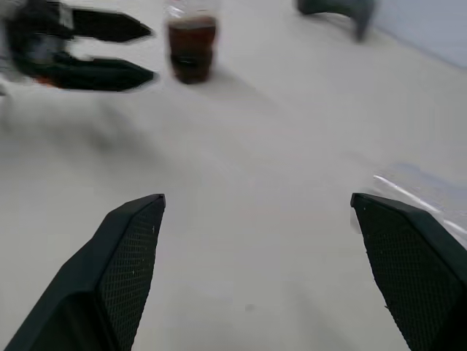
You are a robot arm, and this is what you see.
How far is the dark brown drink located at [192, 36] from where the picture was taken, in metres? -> It's roughly 0.345 metres from the lens.
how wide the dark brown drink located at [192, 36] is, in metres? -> Around 0.053 metres across.
